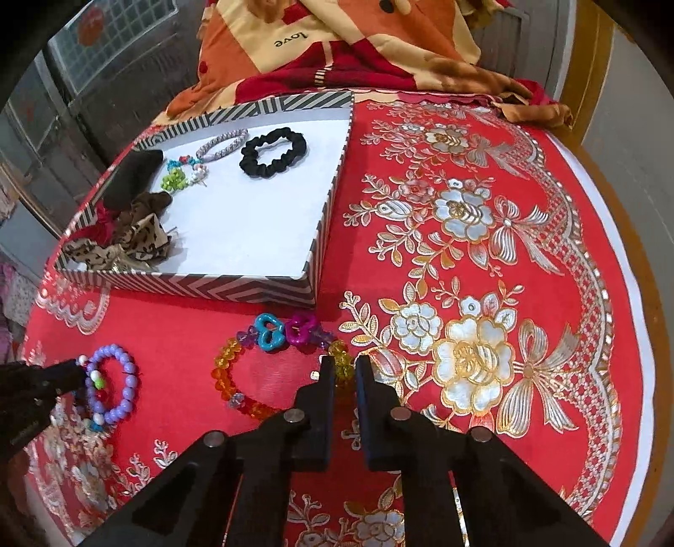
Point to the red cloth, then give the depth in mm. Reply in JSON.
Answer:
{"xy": [548, 236], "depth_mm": 151}

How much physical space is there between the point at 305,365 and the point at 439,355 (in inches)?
2.79

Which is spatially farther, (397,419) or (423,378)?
(423,378)

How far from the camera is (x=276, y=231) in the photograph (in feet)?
0.563

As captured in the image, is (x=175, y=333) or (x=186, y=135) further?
(x=186, y=135)

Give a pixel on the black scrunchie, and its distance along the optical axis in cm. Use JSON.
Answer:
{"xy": [273, 152], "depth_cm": 21.8}

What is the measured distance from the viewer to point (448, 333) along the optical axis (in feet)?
0.434

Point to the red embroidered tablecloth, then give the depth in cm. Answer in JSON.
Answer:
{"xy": [177, 337], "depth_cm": 14.7}

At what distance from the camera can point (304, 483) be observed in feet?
0.347

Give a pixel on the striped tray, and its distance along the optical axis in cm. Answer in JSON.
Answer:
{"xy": [190, 286], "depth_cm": 13.2}

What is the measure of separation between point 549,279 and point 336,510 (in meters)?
0.195

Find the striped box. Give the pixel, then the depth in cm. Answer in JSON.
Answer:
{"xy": [236, 286], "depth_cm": 12.5}

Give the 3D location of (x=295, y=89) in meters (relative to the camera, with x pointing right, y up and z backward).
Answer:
(-0.066, 0.312, -0.291)

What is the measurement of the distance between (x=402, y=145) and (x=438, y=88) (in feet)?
0.582

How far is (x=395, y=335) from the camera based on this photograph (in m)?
0.135

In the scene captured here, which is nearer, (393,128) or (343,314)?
(343,314)

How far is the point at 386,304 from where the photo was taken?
0.471 ft

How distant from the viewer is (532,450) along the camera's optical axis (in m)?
0.095

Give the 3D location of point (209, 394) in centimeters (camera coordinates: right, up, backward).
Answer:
(-7.5, -5.6, -12.9)

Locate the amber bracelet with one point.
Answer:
(236, 379)

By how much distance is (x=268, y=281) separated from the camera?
0.116 meters

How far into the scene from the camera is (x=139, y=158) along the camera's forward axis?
21.5cm

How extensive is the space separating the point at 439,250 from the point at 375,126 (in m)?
0.168
